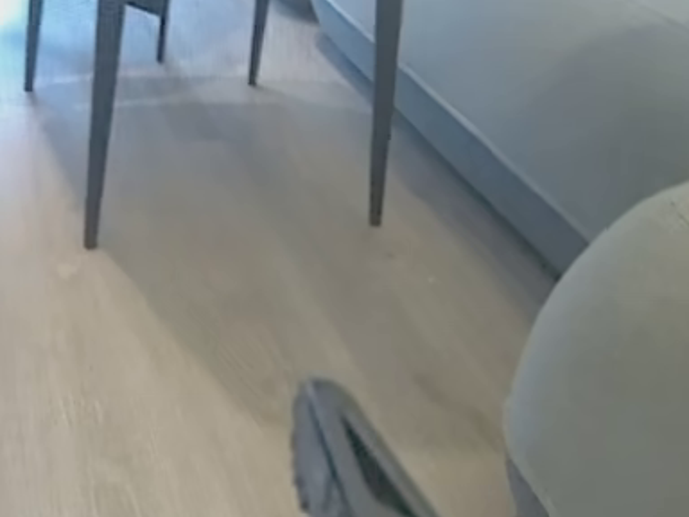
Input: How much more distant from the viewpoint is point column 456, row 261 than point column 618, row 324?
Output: Relative to the camera, point column 456, row 261 is deeper than point column 618, row 324 by 54.8 centimeters.
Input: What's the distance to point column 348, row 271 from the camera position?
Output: The camera is separated from point column 348, row 271 by 110.4 centimeters.
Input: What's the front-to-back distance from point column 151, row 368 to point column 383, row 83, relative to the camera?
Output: Relative to the camera, point column 383, row 83 is deeper than point column 151, row 368 by 27.1 centimeters.
